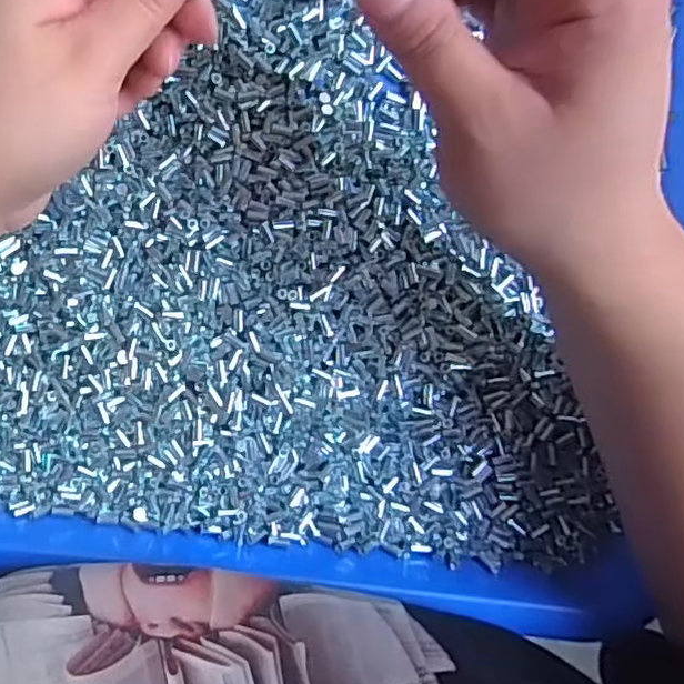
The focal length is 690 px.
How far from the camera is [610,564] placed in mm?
351

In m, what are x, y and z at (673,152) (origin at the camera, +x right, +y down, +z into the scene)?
(0.137, -0.084, 0.332)

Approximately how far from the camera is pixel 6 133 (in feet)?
0.570

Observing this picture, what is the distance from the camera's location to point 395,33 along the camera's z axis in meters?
0.188

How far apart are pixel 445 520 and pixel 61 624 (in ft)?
0.570

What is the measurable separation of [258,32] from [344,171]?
0.070 m

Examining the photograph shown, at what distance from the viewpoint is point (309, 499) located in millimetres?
318

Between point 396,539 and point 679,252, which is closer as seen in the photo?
point 679,252

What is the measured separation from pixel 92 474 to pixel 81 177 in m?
0.131

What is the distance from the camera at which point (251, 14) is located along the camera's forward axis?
27.4cm

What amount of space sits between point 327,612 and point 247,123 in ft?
0.630

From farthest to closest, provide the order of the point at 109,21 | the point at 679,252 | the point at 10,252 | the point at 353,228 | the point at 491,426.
the point at 491,426 → the point at 353,228 → the point at 10,252 → the point at 679,252 → the point at 109,21

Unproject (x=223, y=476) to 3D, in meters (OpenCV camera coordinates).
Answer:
(-0.054, 0.058, 0.307)

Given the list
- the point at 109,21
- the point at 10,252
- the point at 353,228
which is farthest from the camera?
the point at 353,228

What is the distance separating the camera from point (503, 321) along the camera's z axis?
32.6 centimetres

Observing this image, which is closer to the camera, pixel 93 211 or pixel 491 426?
pixel 93 211

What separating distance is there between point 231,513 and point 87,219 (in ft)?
0.466

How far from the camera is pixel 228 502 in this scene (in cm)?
30.9

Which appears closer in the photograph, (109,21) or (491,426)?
(109,21)

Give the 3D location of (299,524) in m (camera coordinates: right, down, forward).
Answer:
(-0.022, 0.078, 0.318)

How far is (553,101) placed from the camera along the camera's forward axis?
188 millimetres

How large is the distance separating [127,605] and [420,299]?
0.549 ft

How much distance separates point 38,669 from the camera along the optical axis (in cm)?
21.8
